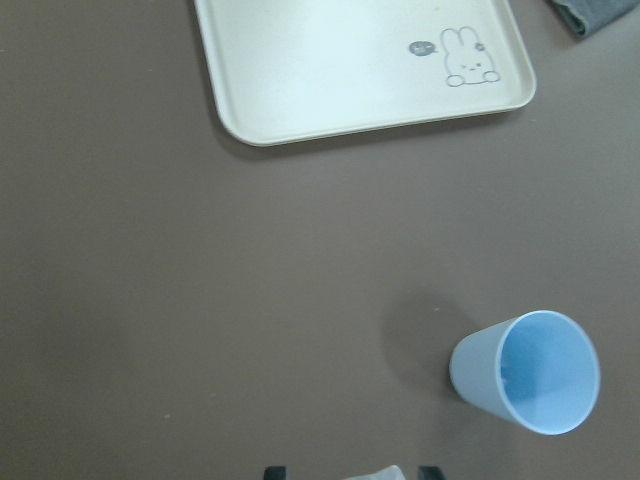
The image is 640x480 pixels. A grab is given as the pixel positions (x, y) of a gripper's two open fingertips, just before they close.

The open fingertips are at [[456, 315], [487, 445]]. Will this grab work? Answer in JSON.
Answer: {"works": false, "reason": "slips"}

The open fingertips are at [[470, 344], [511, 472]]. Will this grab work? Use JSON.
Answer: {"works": false, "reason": "slips"}

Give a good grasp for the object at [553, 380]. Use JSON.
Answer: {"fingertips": [[524, 306], [537, 438]]}

